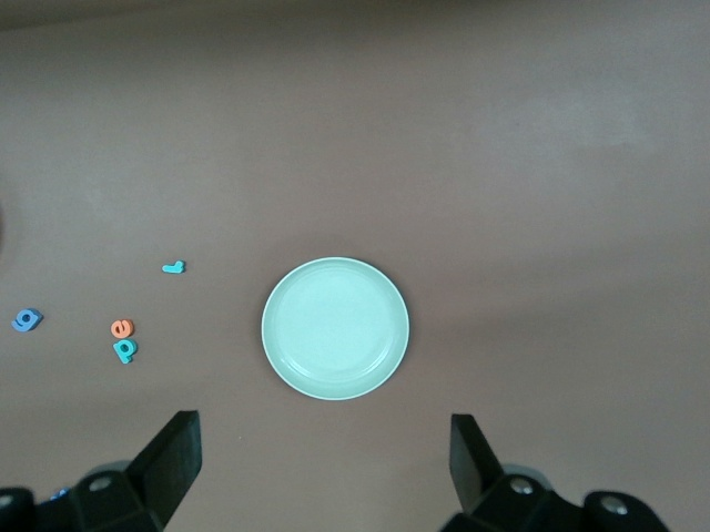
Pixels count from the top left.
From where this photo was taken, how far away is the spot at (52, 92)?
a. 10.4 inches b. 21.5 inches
b
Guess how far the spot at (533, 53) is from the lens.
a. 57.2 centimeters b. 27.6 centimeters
a
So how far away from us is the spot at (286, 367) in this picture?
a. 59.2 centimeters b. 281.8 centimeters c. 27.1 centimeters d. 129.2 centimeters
a
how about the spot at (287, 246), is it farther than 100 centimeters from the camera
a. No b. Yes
a
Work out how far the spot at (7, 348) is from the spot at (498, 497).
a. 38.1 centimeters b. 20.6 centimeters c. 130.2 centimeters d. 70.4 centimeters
d
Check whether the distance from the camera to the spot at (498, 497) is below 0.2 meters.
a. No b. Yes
b
